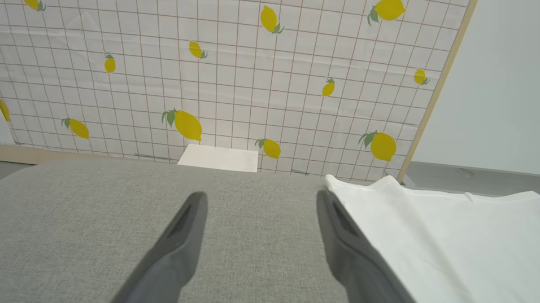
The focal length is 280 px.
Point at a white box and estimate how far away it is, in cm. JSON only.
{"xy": [219, 157], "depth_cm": 82.1}
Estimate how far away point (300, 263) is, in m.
0.225
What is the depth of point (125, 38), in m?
0.704
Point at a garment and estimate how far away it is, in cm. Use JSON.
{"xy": [483, 258], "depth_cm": 24.4}
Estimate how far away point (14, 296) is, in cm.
18.8
